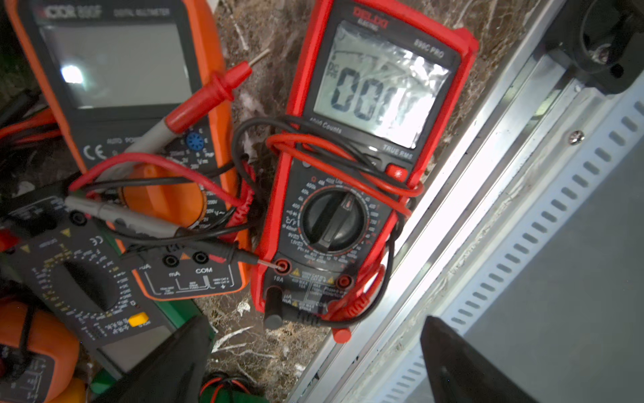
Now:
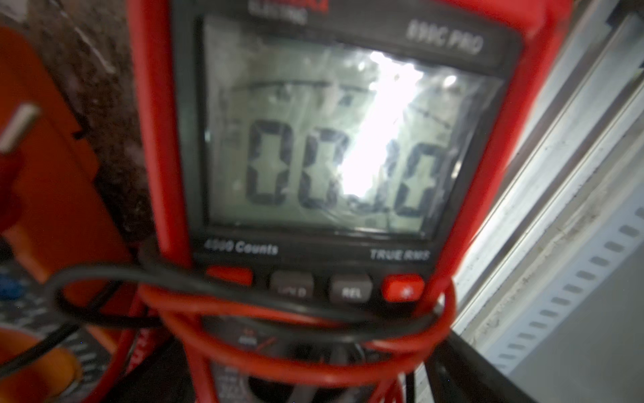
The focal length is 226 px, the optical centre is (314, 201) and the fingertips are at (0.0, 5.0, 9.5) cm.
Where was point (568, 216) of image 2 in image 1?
[513, 185]
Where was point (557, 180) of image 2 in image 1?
[506, 158]
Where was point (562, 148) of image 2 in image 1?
[507, 135]
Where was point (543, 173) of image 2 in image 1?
[496, 151]
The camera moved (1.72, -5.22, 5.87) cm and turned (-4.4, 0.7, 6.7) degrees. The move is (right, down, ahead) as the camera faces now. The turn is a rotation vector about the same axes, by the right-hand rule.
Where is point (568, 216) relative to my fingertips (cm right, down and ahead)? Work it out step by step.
Match in image 1: (513, 185)
Lens distortion: small
With the camera's turn undone = (513, 185) rotated by (4.4, -0.7, -6.7) degrees = (506, 145)
Disparity in y = 145 − 216 = -71 px
Pixels from centre = 145 − 201 = -56 px
Depth = (focal length × move down − pixels from centre × move ahead) / disparity = (226 × (-5.22) − (-56) × 5.87) / (-71) = (-1179.72 − (-328.72)) / (-71) = -851 / (-71) = 12.0 cm
Right of the camera = (x − centre x) × depth / focal length = (568 − 314) × 12.0 / 226 = 13.5 cm
Down from the camera = (y − centre y) × depth / focal length = (216 − 201) × 12.0 / 226 = 0.8 cm
From the fingertips = (right, down, depth) − fingertips = (13.5, 0.8, 12.0) − (0.0, 5.0, 9.5) = (13.5, -4.2, 2.5) cm
Between the fingers? no
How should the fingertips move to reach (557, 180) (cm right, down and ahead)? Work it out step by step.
Match in image 1: (506, 158)
Lens distortion: small
With the camera's turn undone = (506, 158) rotated by (4.4, -0.7, -6.7) degrees = (498, 118)
Disparity in y = 118 − 180 = -62 px
Pixels from centre = 118 − 201 = -83 px
Depth = (focal length × move down − pixels from centre × move ahead) / disparity = (226 × (-5.22) − (-83) × 5.87) / (-62) = (-1179.72 − (-487.21)) / (-62) = -692.51 / (-62) = 11.2 cm
Right of the camera ≈ 12.1 cm
Down from the camera ≈ -0.9 cm
From the fingertips = (right, down, depth) − fingertips = (12.1, -0.9, 11.2) − (0.0, 5.0, 9.5) = (12.1, -5.9, 1.7) cm
Between the fingers? no
